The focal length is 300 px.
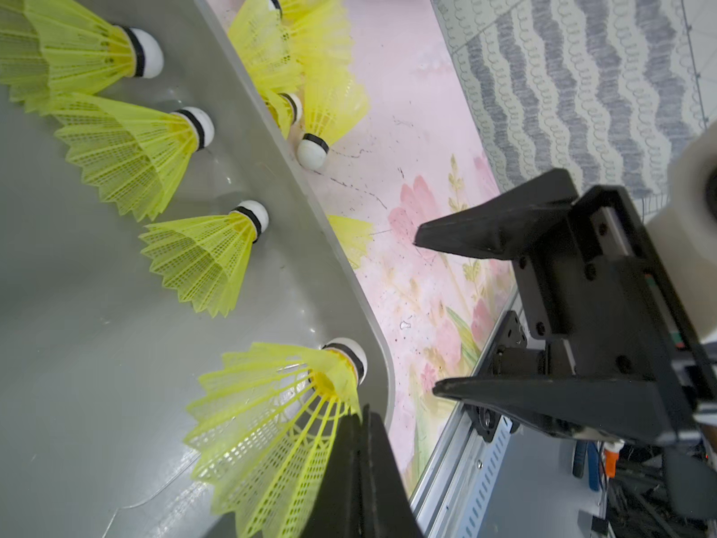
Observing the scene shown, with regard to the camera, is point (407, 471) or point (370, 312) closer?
point (370, 312)

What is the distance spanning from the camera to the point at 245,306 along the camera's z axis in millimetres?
230

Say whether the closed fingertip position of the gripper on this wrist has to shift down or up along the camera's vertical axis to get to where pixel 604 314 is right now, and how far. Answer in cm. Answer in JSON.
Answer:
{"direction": "up", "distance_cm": 2.9}

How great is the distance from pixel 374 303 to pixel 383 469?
0.25 m

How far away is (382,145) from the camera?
1.182 feet

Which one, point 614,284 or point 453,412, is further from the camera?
point 453,412

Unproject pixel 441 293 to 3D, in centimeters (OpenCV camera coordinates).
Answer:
(10.9, 3.0, 40.1)

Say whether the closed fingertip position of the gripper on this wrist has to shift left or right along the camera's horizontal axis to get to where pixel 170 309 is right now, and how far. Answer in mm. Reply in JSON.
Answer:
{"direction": "left", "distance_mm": 124}

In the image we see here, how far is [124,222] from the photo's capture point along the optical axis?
0.19 m

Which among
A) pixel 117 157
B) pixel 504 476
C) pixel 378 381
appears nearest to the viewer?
pixel 117 157

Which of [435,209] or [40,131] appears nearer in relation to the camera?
[40,131]

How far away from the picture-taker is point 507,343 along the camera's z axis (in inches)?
19.00

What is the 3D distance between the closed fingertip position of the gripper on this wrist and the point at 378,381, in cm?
15.2

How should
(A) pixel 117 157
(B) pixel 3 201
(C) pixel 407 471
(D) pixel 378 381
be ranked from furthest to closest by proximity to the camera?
(C) pixel 407 471 → (D) pixel 378 381 → (A) pixel 117 157 → (B) pixel 3 201

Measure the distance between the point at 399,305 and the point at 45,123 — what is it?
30.7 centimetres

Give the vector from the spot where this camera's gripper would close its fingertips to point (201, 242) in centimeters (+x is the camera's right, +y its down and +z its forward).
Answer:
(-8.6, -6.2, 6.7)

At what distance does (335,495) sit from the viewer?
66 mm

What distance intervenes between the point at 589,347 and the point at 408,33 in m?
0.45

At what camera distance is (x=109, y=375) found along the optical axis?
0.18 m

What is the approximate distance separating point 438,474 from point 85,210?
0.40 metres

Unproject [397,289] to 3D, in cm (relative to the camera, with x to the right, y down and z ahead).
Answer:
(4.4, 2.2, 34.7)

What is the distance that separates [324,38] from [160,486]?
33.3 cm

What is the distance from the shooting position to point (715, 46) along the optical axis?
37.7 centimetres

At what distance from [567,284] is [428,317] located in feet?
0.72

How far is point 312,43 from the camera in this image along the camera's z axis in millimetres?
259

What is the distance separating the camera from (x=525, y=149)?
22.43 inches

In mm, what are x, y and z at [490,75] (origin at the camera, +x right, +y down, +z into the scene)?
(242, -333, 544)
